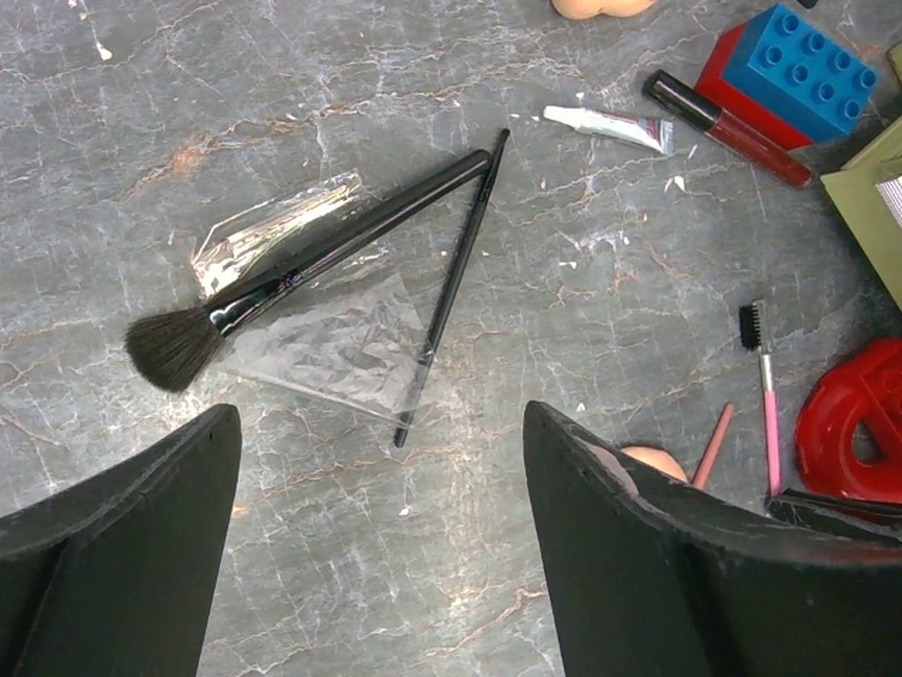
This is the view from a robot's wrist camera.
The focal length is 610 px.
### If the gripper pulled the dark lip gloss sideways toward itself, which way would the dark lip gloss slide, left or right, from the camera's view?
Left.

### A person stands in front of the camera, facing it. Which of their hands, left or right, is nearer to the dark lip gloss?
Left.

